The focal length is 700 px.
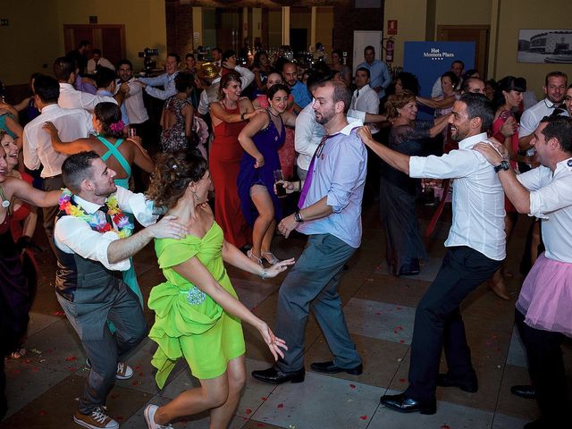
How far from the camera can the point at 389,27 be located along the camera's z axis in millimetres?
14266

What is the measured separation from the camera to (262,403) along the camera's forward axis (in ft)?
13.0

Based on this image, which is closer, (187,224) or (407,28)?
(187,224)

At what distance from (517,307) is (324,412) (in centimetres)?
118

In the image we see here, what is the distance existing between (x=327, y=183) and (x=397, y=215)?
84.4 inches

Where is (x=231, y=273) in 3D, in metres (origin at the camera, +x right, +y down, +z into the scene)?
(-0.47, 0.52, 6.11)

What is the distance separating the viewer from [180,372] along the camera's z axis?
433cm

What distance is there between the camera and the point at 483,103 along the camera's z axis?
3621 millimetres

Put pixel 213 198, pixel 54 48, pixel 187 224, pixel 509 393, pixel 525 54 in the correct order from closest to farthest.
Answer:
pixel 187 224 → pixel 509 393 → pixel 213 198 → pixel 525 54 → pixel 54 48

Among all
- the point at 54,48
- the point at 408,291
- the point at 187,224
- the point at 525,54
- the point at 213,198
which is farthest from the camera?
the point at 54,48

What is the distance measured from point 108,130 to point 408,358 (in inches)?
98.7

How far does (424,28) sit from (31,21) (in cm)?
947

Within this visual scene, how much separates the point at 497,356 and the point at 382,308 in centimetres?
103

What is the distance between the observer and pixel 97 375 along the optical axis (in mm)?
3631

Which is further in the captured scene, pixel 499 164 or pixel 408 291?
pixel 408 291

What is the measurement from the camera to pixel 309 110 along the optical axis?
5.67 meters

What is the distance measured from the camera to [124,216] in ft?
12.0

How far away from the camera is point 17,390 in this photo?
414 cm

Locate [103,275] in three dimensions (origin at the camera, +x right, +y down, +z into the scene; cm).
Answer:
(-93, 31, 356)

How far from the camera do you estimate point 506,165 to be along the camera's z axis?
11.1 ft

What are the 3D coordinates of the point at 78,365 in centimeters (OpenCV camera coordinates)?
(-132, 95, 444)

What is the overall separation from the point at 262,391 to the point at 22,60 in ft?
48.5

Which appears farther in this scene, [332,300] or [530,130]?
[530,130]
